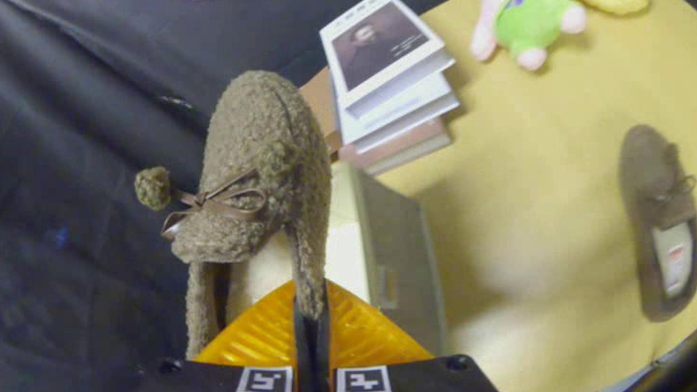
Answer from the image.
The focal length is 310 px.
the grey storage box located at 399,255 further than 18 inches from cam
Nope
Please report the distance between the lens and the point at 394,121. Report lengths in inches. Digits only.
15.9
distance camera the point at 128,151
Report lengths in inches. Digits only.
31.3
Is the yellow tabletop located at 558,208 less than 7.3 inches out from the lens?
Nope
Distance of the point at 500,247 from the lens (inches)? Digits only.
13.0
